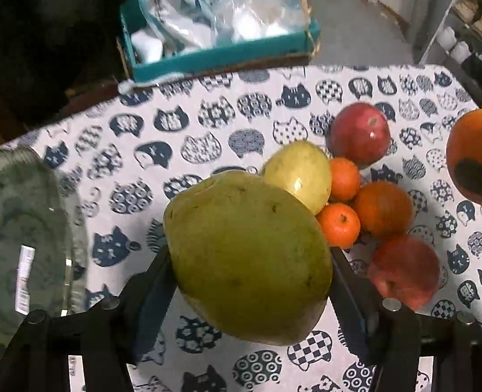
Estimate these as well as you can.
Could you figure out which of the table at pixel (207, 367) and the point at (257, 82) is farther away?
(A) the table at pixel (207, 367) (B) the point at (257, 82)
(B)
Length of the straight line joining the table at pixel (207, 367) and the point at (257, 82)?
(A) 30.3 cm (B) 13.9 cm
(A)
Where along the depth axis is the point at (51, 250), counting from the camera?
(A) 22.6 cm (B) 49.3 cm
(A)
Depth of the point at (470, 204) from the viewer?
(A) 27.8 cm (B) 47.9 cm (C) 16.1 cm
(A)
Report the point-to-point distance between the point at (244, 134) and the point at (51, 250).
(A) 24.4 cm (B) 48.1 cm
(A)
